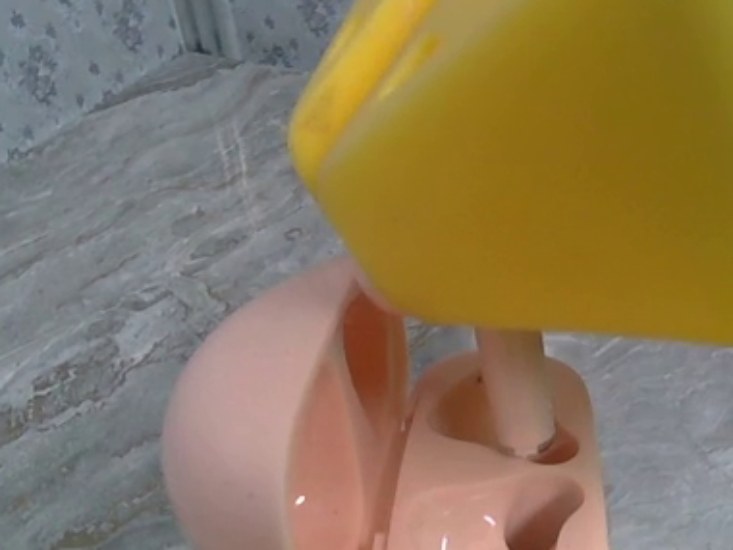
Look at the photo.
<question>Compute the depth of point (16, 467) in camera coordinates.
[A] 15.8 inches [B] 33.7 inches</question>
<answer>A</answer>
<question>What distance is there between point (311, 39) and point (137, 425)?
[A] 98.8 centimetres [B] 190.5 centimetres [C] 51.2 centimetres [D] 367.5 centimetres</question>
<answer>C</answer>
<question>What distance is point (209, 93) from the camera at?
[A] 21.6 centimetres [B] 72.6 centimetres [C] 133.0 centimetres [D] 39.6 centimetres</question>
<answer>B</answer>
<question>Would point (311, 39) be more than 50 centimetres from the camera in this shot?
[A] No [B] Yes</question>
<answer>B</answer>
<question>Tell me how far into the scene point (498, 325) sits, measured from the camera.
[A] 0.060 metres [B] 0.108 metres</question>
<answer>A</answer>
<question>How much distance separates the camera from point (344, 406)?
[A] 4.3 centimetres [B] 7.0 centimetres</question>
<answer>B</answer>
